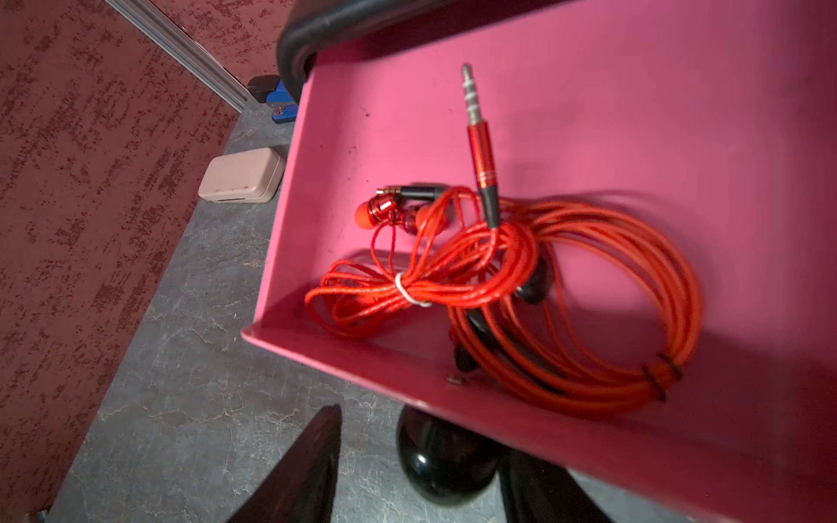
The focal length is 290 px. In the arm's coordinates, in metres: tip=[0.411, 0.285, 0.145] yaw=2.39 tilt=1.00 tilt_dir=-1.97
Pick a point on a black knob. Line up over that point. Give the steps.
Black knob: at (445, 461)
Where the gripper would land: (414, 423)
Offset right in the picture ≈ 0.015 m
Offset up in the picture ≈ -0.008 m
Picture right, in the arm's axes = (cos(yaw), sin(yaw)) = (cos(2.39), sin(2.39)) = (-0.731, 0.683)
Picture up, in the arm's axes = (-sin(yaw), cos(yaw)) = (-0.683, -0.731)
Move = offset right * picture right + offset up * picture up = 0.015 * (-0.731, 0.683) + (-0.008) * (-0.683, -0.731) = (-0.006, 0.016) m
New position = tip + move = (0.411, 0.285) + (-0.006, 0.016) = (0.405, 0.301) m
Length of the move = sqrt((-0.006)^2 + 0.016^2) = 0.017 m
Lined up before the move (within 0.02 m)? 0.017 < 0.02, so yes
